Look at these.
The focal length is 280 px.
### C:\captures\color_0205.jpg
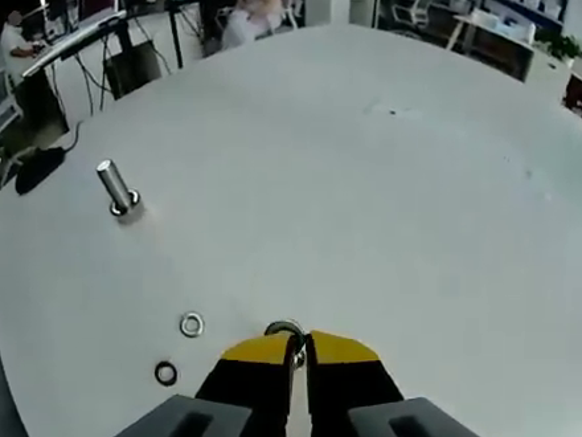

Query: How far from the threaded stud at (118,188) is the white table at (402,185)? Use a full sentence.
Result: The straight-line distance between the white table at (402,185) and the threaded stud at (118,188) is 11.0 inches.
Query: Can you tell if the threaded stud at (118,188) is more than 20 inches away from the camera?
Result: No
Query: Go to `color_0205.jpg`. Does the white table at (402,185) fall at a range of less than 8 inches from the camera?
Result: No
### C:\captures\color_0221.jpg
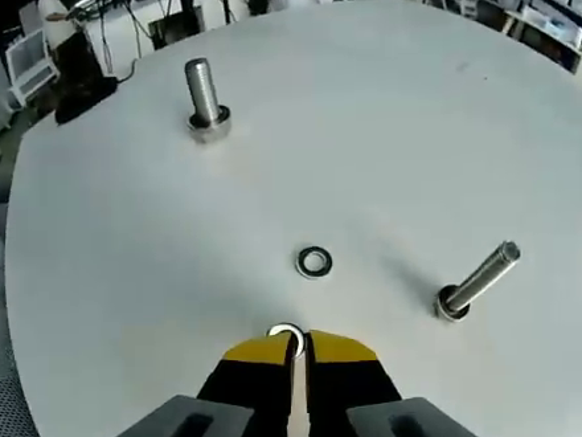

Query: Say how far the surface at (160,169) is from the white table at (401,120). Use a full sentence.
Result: The distance separating the surface at (160,169) and the white table at (401,120) is roughly 8.2 inches.
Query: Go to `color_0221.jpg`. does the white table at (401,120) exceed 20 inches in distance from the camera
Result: No
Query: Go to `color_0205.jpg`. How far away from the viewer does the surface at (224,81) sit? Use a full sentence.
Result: The distance between the lens and the surface at (224,81) is 18.3 inches.
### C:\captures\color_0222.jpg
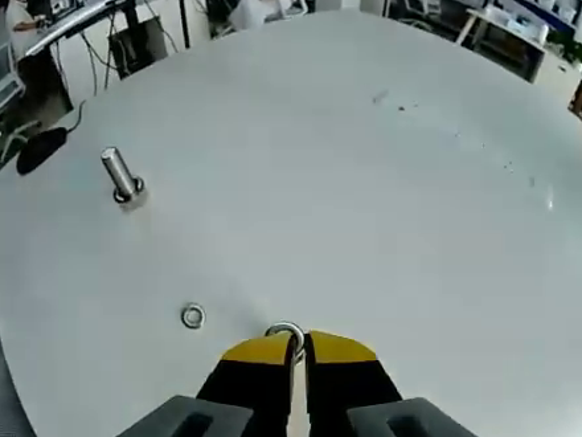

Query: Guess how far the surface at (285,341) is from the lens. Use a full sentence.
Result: The surface at (285,341) sits 3.9 inches from the camera.
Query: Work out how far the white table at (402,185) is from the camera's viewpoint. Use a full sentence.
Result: Measured from the camera, the white table at (402,185) is 10.6 inches away.
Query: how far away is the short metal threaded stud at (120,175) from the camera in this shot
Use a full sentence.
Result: The distance from the camera to the short metal threaded stud at (120,175) comes out to 8.7 inches.
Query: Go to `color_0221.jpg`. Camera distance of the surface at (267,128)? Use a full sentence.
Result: The z-distance from the camera to the surface at (267,128) is 8.7 inches.
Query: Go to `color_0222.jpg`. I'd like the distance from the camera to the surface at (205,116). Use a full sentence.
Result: Along the camera's viewing axis, the surface at (205,116) is 13.5 inches out.
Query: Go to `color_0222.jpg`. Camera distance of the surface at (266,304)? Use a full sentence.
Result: Relative to the camera, the surface at (266,304) sits at a depth of 7.9 inches.
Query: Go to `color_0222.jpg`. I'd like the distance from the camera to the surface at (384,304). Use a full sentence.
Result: The camera sees the surface at (384,304) at a depth of 7.8 inches.
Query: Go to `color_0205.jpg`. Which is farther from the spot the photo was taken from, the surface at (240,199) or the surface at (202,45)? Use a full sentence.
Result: Depth comparison of the surface at (240,199) and the surface at (202,45): the farther is the surface at (202,45).
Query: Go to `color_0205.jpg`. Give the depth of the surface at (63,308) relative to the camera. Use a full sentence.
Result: The image puts the surface at (63,308) at a depth of 7.3 inches.
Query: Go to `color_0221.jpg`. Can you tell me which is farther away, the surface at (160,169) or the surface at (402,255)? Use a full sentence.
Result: Of the surface at (160,169) and the surface at (402,255), the one sitting further away is the surface at (160,169).
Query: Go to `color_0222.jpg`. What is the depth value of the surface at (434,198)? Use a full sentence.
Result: The estimated depth of the surface at (434,198) from the camera is 10.3 inches.
